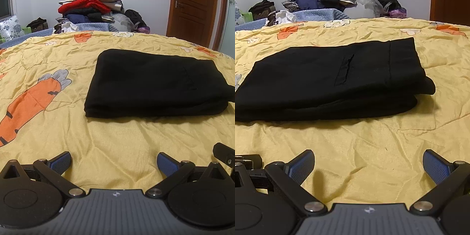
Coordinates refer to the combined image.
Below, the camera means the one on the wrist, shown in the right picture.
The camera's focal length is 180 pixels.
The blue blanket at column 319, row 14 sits 93.2 cm from the camera.
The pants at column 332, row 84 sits 23.9 cm from the camera.
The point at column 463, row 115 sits 20.1 cm from the camera.
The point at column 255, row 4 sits 213.5 cm from the camera.
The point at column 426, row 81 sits 20.8 cm from the camera.
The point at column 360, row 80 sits 22.1 cm from the camera.
